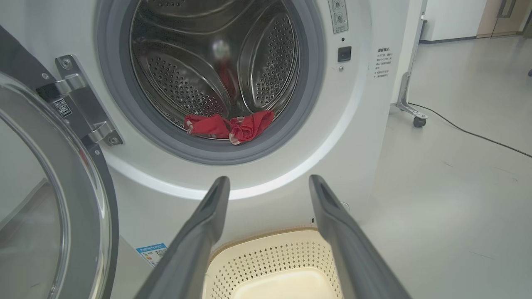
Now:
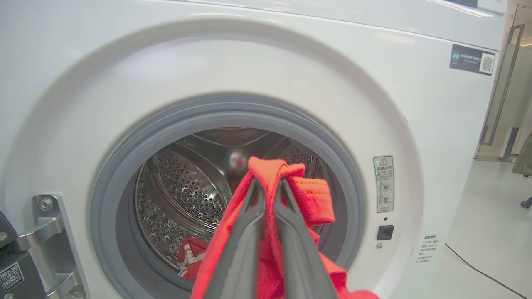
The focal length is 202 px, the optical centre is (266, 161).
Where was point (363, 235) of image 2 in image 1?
[325, 59]
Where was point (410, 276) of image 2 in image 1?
[371, 94]
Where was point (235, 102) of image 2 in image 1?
out of view
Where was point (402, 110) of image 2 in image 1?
out of view
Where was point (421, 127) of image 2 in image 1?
out of view
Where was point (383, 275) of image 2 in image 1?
[349, 96]
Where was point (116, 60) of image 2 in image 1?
out of view
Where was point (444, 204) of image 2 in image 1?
[395, 14]
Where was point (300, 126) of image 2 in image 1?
out of view
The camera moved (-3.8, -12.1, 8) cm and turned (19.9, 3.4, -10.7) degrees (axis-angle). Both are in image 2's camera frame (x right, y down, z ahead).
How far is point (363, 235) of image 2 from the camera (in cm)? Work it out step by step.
Match in image 1: (325, 59)
Lens distortion: small
Without the rotation = (325, 59) rotated by (-19.9, -3.4, 10.7) degrees = (317, 147)
Disparity in y = 147 - 235 = -88 px
Pixels from centre = 147 - 161 = -14 px
Depth = (focal length * move down - pixels from centre * move ahead) / disparity = (202 * (-12.1) - (-14) * 8) / (-88) = (-2444.2 - (-112)) / (-88) = -2332.2 / (-88) = 26.5 cm
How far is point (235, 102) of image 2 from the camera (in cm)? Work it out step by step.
Match in image 1: out of view, so can't triangulate
Depth by eye: about 18.3 cm
